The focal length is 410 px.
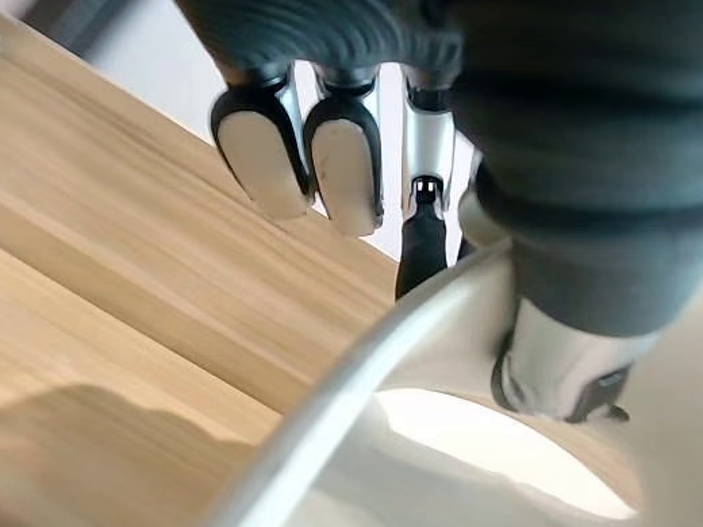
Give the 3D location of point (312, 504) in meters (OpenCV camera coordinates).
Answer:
(-0.011, 0.070, 0.120)

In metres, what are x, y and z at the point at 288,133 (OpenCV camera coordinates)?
(-0.013, -0.028, 0.090)

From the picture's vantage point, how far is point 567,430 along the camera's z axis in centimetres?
15.1

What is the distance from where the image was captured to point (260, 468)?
0.207 feet

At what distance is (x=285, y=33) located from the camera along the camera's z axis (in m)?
0.070

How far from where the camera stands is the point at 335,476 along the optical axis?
135 millimetres

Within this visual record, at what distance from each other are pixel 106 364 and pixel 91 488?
29 millimetres

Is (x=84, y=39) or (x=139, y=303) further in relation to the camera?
(x=84, y=39)

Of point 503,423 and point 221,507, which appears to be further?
point 503,423

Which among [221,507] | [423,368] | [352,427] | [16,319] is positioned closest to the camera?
[221,507]

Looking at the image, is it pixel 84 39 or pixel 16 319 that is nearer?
pixel 16 319

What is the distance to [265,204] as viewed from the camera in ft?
0.339

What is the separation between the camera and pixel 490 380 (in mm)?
95

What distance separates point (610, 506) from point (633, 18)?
0.178 metres

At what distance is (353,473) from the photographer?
0.465 feet

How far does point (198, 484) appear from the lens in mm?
105

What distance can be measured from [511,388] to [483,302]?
0.092 feet

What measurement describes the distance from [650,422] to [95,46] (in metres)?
0.252

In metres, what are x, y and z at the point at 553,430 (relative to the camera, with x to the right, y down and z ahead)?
(0.079, 0.065, 0.154)

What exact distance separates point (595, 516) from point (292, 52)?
0.189 m

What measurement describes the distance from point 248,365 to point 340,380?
5.5cm

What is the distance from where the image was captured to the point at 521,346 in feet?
0.258

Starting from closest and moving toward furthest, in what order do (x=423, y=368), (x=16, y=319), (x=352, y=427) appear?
(x=423, y=368) < (x=16, y=319) < (x=352, y=427)
